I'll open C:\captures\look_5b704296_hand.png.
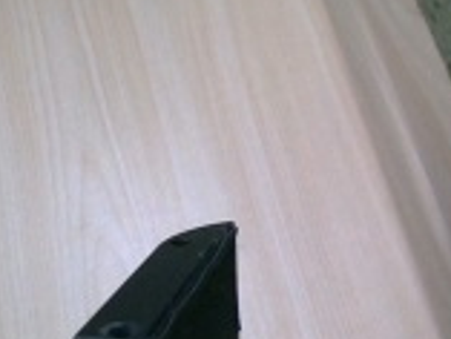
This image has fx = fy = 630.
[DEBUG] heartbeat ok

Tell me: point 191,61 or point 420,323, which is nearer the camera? point 420,323
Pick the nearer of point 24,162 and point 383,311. point 383,311
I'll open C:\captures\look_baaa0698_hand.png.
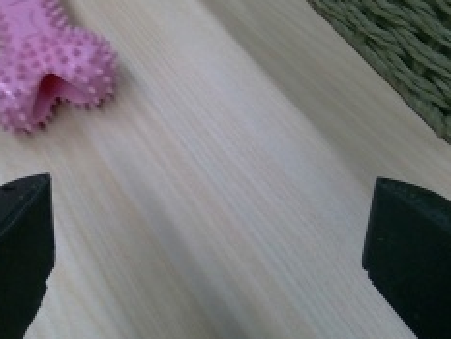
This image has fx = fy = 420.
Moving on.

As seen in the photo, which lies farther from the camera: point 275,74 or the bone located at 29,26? point 275,74
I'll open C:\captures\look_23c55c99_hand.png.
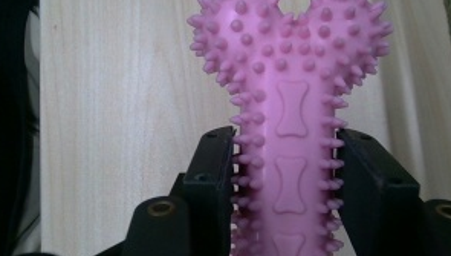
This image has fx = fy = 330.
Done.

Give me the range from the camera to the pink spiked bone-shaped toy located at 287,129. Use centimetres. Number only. 8.4
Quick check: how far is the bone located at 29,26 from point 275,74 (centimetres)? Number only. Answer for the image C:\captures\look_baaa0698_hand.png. 10.9
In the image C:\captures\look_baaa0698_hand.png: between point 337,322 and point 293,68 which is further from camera point 293,68
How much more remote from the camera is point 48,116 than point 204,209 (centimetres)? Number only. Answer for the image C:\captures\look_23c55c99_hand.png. 12.3
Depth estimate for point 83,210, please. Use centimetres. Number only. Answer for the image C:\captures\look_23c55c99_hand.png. 18.6
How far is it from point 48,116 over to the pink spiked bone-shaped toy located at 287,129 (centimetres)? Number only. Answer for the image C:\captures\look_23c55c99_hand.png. 16.1
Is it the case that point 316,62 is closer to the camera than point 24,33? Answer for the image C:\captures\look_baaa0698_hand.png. Nope
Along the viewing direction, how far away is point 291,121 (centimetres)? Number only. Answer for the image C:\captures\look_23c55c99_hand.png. 8.4
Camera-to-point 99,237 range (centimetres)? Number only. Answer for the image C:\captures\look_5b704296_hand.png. 28.8
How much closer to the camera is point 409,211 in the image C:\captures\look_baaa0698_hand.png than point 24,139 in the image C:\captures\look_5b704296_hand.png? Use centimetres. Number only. 23.2
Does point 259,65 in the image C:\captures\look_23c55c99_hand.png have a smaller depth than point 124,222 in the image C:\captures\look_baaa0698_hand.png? Yep
